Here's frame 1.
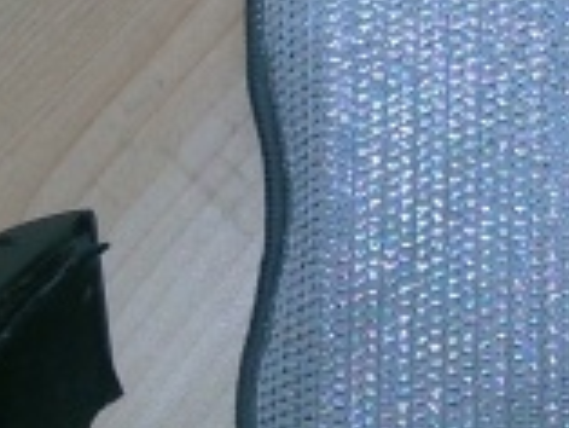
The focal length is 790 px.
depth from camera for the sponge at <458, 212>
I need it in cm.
The depth is 17.4 centimetres.
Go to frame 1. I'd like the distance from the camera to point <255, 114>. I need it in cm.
18.9 centimetres from the camera.
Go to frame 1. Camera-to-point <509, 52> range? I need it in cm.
Roughly 17.5 centimetres from the viewpoint.
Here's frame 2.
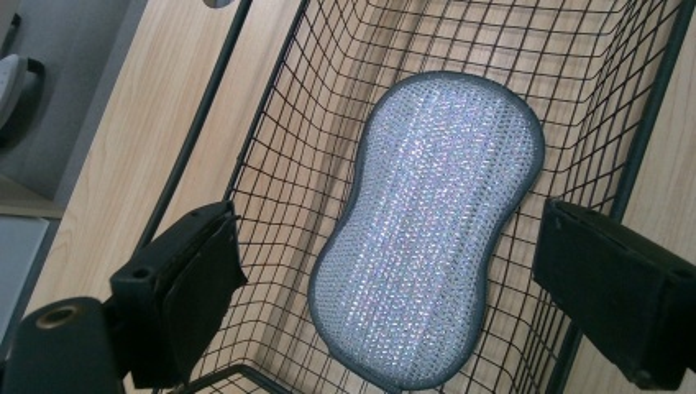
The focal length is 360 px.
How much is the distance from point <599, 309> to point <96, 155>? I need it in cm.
Looks like 38.5 centimetres.
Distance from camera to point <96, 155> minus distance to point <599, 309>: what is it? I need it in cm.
Close to 25.0 centimetres.
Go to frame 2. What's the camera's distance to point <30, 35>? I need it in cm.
I'd say 141.9 centimetres.
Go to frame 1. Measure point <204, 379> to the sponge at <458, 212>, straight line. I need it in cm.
approx 7.7 centimetres
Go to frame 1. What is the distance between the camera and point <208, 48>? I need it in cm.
About 20.7 centimetres from the camera.
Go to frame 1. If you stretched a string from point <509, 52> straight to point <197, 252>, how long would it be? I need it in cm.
It comes to 9.1 centimetres.
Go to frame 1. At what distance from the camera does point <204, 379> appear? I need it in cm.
That's 20.1 centimetres.
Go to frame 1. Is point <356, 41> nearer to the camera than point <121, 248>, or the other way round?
It looks like point <356, 41> is nearer.
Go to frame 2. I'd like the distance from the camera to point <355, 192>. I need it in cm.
It's 21.0 centimetres away.
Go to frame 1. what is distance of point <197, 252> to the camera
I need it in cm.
The depth is 20.4 centimetres.
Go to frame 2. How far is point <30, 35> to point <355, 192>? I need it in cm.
I'd say 187.4 centimetres.
